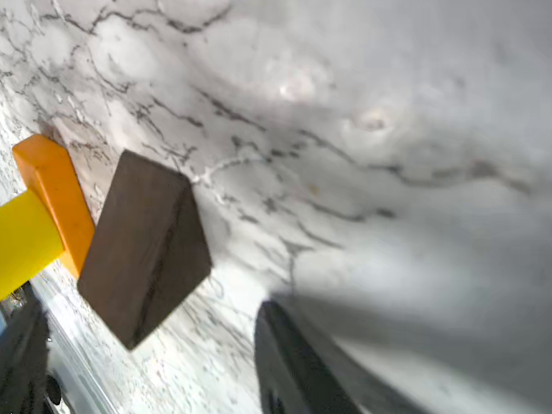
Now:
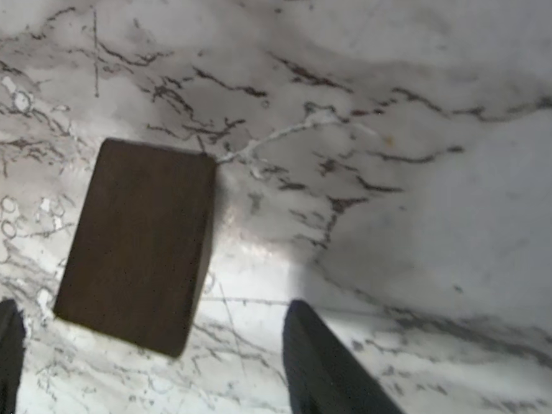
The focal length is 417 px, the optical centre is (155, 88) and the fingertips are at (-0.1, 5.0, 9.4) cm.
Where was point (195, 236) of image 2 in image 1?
[159, 249]
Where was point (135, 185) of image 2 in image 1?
[132, 195]
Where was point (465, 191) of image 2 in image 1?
[409, 264]
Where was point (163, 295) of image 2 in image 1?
[131, 296]
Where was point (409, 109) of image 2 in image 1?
[321, 156]
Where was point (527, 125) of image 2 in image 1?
[461, 198]
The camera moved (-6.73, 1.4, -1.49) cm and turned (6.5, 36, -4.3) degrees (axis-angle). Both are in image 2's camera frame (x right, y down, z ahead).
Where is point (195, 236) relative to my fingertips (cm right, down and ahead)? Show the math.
Same point in image 1: (159, 249)
Lens distortion: small
Corrected for the turn = (159, 249) rotated by (-6.5, -36, 4.3) degrees = (-172, 344)
Shift in x = -172 - 195 = -367 px
Pixels from centre = -172 - 155 = -327 px
Depth = (focal length * move right - pixels from centre * move ahead) / shift = (417 * (-6.73) - (-327) * (-1.49)) / (-367) = (-2806.41 - 487.23) / (-367) = -3293.64 / (-367) = 9.0 cm
Right of the camera ≈ 0.9 cm
Down from the camera ≈ 3.0 cm
Offset = (right, down, depth) - fingertips = (0.9, 3.0, 9.0) - (-0.1, 5.0, 9.4) = (1.0, -2.0, -0.4) cm
If I closed now, would that point be between the fingertips? no
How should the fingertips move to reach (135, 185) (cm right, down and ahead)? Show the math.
Same point in image 1: (132, 195)
Lens distortion: small
Corrected for the turn = (132, 195) rotated by (-6.5, -36, 4.3) degrees = (-209, 275)
Shift in x = -209 - 135 = -344 px
Pixels from centre = -209 - 155 = -364 px
Depth = (focal length * move right - pixels from centre * move ahead) / shift = (417 * (-6.73) - (-364) * (-1.49)) / (-344) = (-2806.41 - 542.36) / (-344) = -3348.77 / (-344) = 9.7 cm
Right of the camera ≈ -0.5 cm
Down from the camera ≈ 2.1 cm
Offset = (right, down, depth) - fingertips = (-0.5, 2.1, 9.7) - (-0.1, 5.0, 9.4) = (-0.4, -2.9, 0.3) cm
If I closed now, would that point be between the fingertips? no
